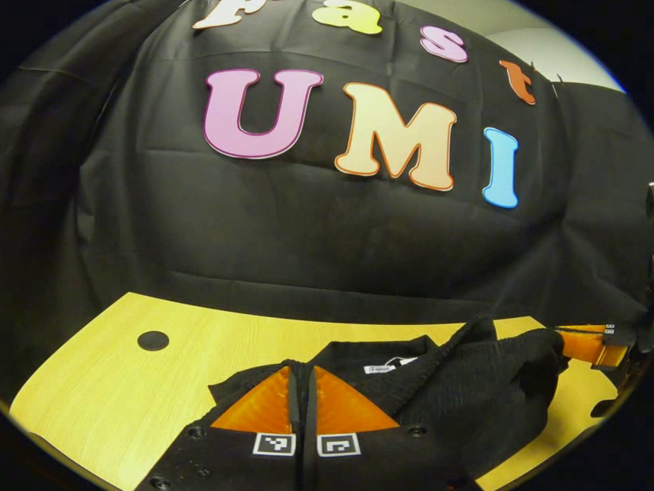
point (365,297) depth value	25.9 inches.
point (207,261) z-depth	22.4 inches.
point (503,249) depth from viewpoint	26.9 inches.
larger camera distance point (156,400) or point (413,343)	Point (413,343).
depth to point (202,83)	17.8 inches.
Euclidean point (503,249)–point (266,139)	31.8 inches.
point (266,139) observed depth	20.3 inches.
